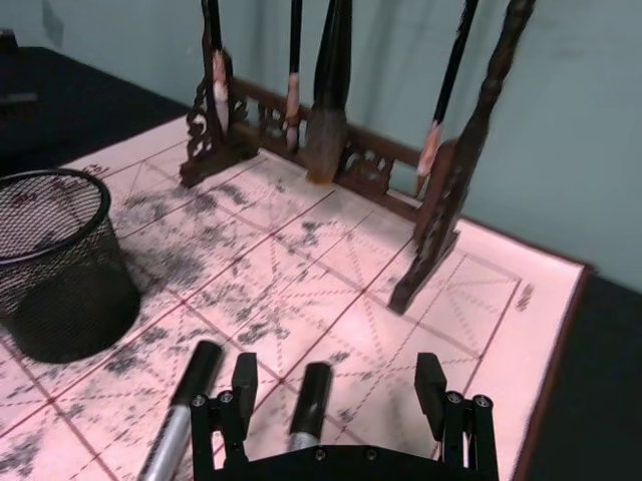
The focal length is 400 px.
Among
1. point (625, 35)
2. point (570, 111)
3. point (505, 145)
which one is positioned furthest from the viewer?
point (505, 145)

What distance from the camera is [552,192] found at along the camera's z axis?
356mm

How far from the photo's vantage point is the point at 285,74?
0.458 metres

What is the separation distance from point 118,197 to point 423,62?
0.323 meters

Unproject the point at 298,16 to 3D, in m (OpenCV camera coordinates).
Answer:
(-0.014, -0.160, 0.279)

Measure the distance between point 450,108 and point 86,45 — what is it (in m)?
0.617

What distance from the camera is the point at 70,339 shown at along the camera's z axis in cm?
24.6

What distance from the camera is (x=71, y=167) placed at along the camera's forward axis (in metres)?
0.429

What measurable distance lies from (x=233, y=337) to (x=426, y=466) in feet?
0.659

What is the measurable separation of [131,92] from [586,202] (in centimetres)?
60.8

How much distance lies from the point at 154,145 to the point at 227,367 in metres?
0.323

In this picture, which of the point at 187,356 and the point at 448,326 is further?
the point at 448,326

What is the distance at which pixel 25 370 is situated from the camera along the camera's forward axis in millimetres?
252

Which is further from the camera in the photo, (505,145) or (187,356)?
(505,145)

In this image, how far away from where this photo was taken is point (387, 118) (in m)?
0.411

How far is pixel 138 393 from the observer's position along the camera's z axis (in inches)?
9.69

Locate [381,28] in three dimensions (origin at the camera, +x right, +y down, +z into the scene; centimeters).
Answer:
(5.9, -19.9, 36.7)

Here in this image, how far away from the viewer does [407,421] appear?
24.5 centimetres

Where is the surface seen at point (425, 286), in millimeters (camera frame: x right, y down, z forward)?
(90, 38, 332)

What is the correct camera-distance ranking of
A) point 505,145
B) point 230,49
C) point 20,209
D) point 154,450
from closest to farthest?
point 154,450 → point 20,209 → point 505,145 → point 230,49

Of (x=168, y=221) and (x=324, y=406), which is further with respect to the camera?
(x=168, y=221)

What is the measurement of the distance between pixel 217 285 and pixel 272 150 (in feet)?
0.461

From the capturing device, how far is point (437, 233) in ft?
0.960
